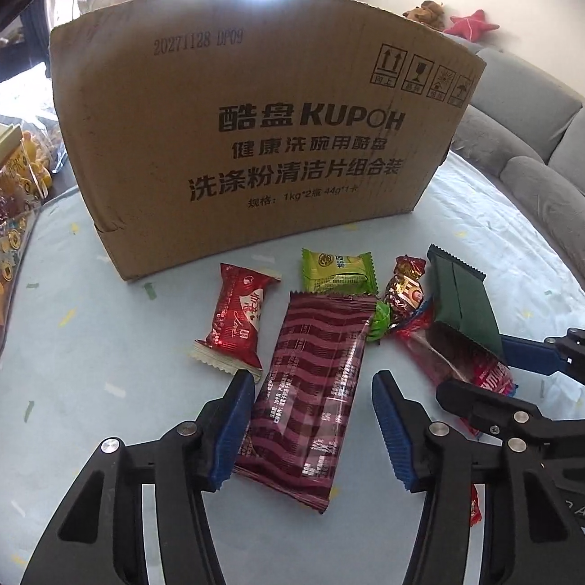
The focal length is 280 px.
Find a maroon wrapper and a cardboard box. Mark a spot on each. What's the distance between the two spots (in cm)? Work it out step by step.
Maroon wrapper: pixel (312, 395), depth ≈ 10.8 cm
Cardboard box: pixel (267, 135), depth ≈ 10.8 cm
Offset in the image plane ≈ 11.6 cm
Depth offset = 10.8 - 10.8 = 0.0 cm
Distance = sqrt(offset in the image plane^2 + depth offset^2) = sqrt(11.6^2 + 0.0^2) = 11.6 cm
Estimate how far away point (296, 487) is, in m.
0.087
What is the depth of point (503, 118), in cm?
91.4
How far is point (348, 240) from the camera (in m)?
0.189
